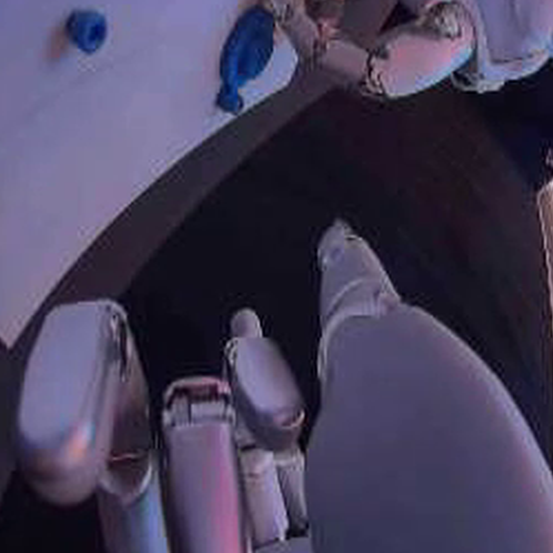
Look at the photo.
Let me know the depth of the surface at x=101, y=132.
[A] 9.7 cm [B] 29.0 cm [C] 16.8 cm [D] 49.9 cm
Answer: [C] 16.8 cm
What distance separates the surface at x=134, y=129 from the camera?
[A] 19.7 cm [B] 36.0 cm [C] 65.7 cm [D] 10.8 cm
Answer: [A] 19.7 cm
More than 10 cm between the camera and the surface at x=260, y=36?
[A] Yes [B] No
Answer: [A] Yes
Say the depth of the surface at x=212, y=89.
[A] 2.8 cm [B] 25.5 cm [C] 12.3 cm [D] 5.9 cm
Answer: [B] 25.5 cm
